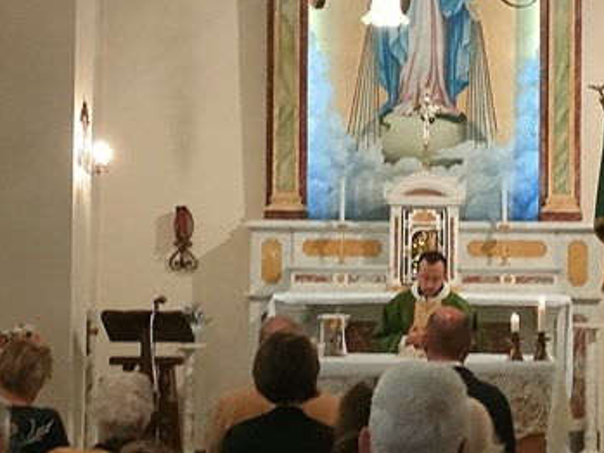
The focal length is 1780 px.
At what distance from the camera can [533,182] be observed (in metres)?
13.9

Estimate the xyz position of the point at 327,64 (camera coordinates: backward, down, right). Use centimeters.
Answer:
(-1419, -129, 21)

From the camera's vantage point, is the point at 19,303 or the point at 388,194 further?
the point at 388,194

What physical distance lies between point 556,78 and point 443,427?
36.0ft

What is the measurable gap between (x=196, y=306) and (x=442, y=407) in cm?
941

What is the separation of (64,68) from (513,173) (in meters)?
4.30

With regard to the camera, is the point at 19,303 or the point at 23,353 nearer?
the point at 23,353

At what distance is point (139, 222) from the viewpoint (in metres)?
14.1

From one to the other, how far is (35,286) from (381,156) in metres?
3.93

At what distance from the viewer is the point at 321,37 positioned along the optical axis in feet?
46.6

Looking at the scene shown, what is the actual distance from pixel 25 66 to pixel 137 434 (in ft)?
20.9

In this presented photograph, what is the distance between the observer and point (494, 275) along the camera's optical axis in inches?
537

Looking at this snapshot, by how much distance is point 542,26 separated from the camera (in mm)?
13897

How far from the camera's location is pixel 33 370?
18.8 ft

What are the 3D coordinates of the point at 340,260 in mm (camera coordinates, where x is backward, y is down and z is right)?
(-13735, 259, 293)

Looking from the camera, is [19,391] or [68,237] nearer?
[19,391]

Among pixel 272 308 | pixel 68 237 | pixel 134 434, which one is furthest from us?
pixel 272 308

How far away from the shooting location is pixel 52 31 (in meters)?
11.1

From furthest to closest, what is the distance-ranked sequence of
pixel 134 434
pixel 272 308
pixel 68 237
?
pixel 272 308 > pixel 68 237 > pixel 134 434

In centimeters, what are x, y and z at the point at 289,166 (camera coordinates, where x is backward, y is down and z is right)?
(-1398, -47, -9)

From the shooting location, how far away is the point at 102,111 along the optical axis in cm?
1417

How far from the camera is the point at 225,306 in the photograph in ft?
45.8

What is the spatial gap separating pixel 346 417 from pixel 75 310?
22.6 feet
